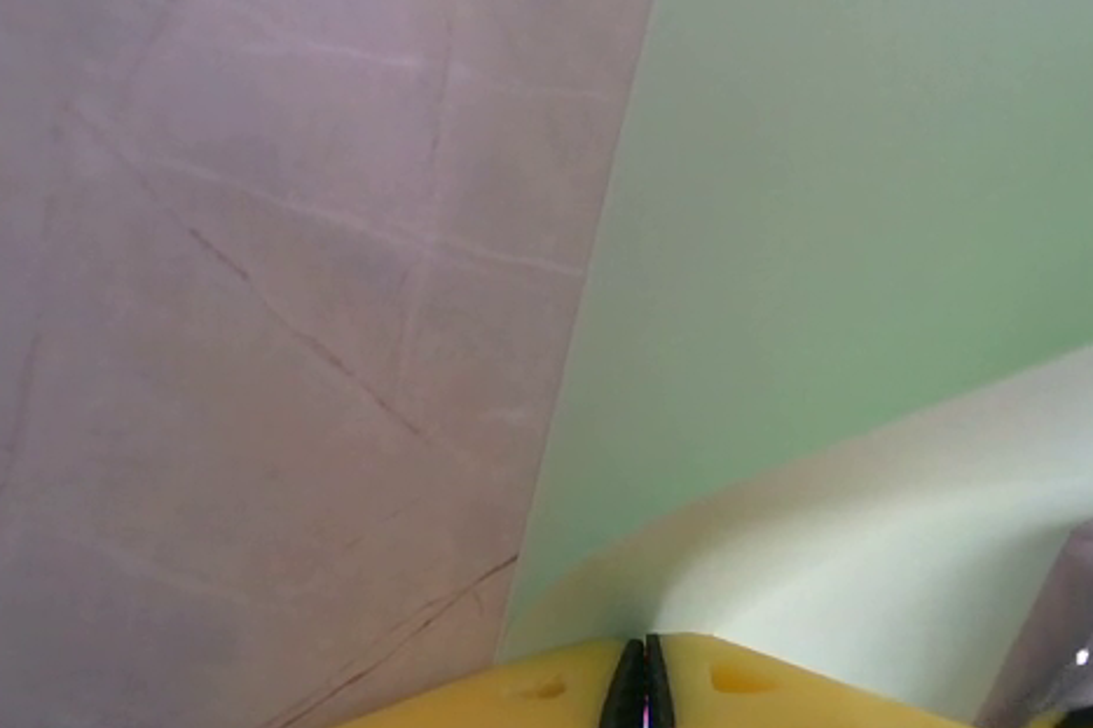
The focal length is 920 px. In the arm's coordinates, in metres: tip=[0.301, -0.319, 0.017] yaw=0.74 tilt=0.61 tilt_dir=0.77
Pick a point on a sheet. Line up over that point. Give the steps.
Sheet: pixel (944, 118)
Where the gripper would land: (631, 676)
Error right in the image: about 0.034 m
Error up in the image: about 0.053 m
Image right, in the arm's axes = (cos(yaw), sin(yaw)) = (cos(0.74), sin(0.74)) = (0.738, 0.674)
Image up, in the arm's axes = (-sin(yaw), cos(yaw)) = (-0.674, 0.738)
Move = error right * image right + error up * image up = 0.034 * (0.738, 0.674) + 0.053 * (-0.674, 0.738) = (-0.011, 0.062) m
Goal = tip + move = (0.301, -0.319) + (-0.011, 0.062) = (0.290, -0.257) m
Length of the move = sqrt((-0.011)^2 + 0.062^2) = 0.063 m
Already lined up (within 0.02 m)? 0.063 >= 0.02, so no
